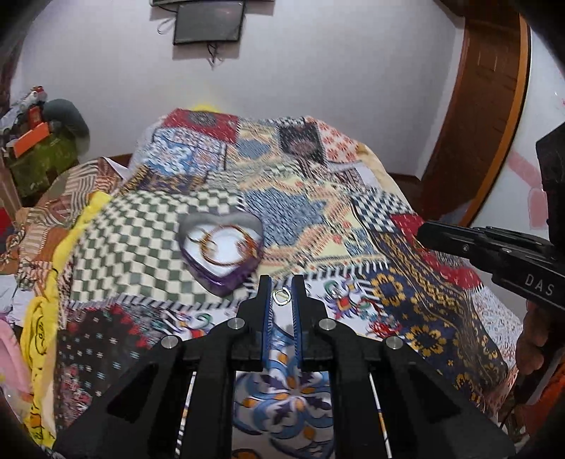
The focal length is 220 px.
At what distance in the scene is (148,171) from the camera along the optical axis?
368 millimetres

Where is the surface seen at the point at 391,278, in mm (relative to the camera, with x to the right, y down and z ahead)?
(122, 57, 218)

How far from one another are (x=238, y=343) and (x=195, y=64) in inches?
56.95

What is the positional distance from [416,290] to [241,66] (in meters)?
1.409

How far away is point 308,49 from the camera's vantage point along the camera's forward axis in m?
1.038

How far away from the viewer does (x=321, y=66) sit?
3.728ft

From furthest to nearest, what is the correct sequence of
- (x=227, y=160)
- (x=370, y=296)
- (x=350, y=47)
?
(x=350, y=47)
(x=227, y=160)
(x=370, y=296)

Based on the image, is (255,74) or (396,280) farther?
(255,74)

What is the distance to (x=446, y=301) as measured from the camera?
0.193 m

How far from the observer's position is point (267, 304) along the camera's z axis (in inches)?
3.69

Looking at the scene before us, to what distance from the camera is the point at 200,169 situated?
46.0 centimetres

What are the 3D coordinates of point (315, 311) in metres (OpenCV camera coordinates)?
(0.014, 0.037, 0.091)

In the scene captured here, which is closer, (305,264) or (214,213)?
(305,264)

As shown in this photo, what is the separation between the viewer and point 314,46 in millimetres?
1026

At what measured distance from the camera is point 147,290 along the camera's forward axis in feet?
0.596

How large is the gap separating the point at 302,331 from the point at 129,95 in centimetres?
157.5

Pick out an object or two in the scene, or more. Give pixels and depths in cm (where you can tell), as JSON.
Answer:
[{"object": "box", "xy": [222, 252], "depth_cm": 21.9}, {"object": "ring", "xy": [281, 296]}]

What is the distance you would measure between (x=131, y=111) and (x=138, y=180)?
1193mm
